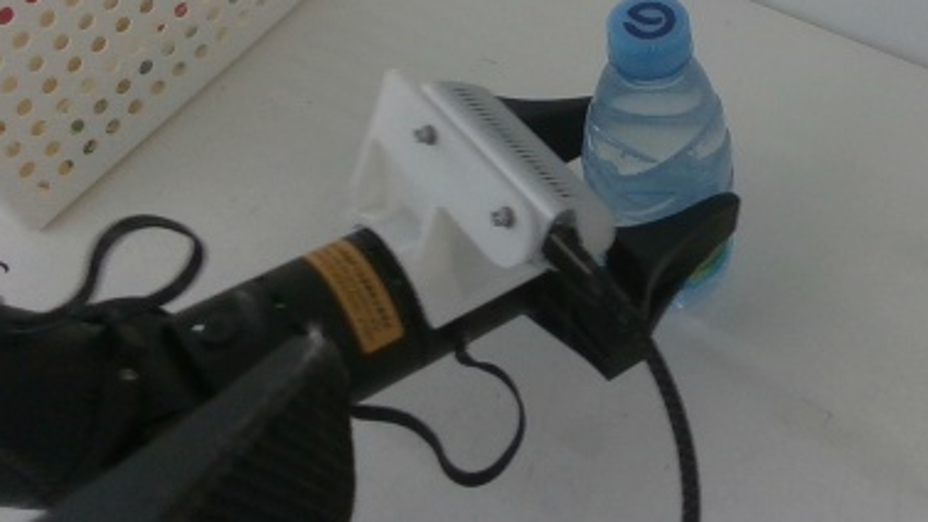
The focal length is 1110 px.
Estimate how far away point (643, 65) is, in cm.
40.8
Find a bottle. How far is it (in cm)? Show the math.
Position in the image: (658, 141)
Endpoints: (585, 128), (709, 86)
Size in the image = √((709 - 585)² + (128 - 86)²) = 131 px
Real size ≈ 5.3 cm
Depth = focal length × real size / size in the image = 1110 × 5.3 / 131 = 44.9 cm
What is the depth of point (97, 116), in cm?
56.5
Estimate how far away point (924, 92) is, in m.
0.601
